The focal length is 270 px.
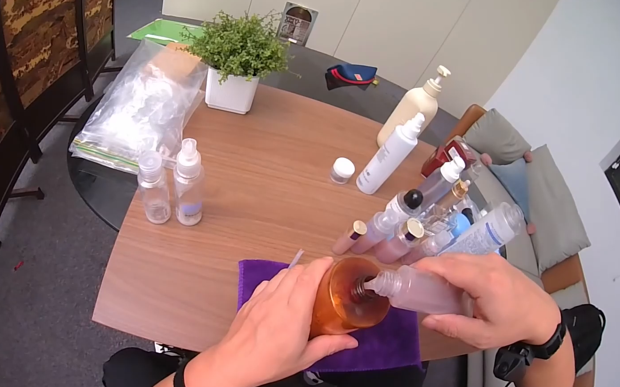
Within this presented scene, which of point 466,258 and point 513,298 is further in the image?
point 466,258

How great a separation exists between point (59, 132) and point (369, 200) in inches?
57.76

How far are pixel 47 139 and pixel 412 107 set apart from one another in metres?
1.515

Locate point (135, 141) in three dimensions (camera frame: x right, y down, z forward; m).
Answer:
(-0.278, -0.087, 0.369)

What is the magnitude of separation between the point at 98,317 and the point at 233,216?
0.242 meters

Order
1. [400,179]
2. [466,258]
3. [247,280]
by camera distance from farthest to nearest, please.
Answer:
1. [400,179]
2. [247,280]
3. [466,258]

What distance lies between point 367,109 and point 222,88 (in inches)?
18.04

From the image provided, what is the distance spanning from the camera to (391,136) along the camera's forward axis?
430mm

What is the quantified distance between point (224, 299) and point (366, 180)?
1.058ft

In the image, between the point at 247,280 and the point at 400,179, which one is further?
the point at 400,179

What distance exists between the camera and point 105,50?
1130mm

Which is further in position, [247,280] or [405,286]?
[247,280]

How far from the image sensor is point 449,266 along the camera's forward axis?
0.692ft

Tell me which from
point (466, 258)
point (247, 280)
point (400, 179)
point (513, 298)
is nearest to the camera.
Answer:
point (513, 298)

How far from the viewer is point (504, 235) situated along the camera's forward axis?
0.361 meters

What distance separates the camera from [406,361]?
0.343 meters

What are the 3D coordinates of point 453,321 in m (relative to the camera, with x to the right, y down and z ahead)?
(0.128, 0.110, 0.197)

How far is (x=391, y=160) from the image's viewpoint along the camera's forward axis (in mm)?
450

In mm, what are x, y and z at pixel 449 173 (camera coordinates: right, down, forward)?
(249, -37, 442)

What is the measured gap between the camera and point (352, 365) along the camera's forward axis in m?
0.317

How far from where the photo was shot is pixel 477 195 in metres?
0.723

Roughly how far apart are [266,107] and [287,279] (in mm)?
408

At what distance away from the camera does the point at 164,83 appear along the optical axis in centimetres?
38.6
